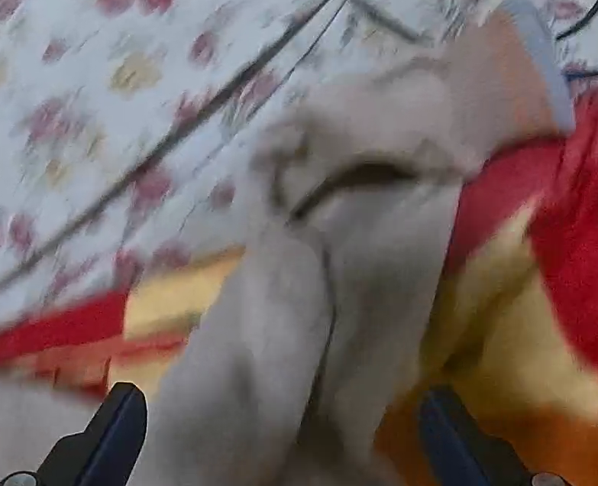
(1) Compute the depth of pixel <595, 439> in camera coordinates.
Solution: 133 millimetres.
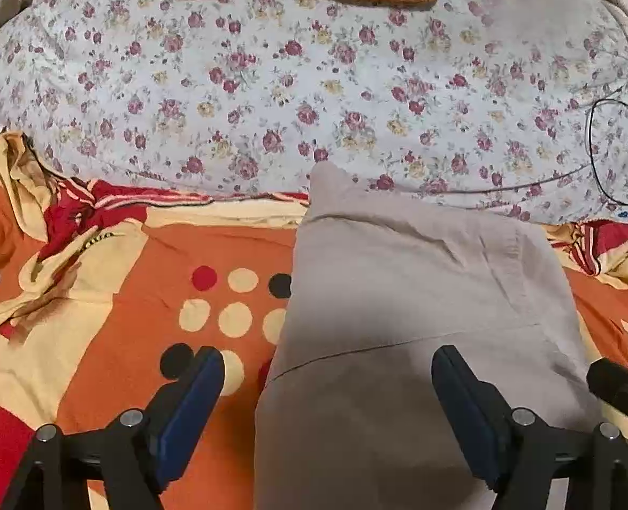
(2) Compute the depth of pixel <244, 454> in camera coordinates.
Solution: 176 millimetres.
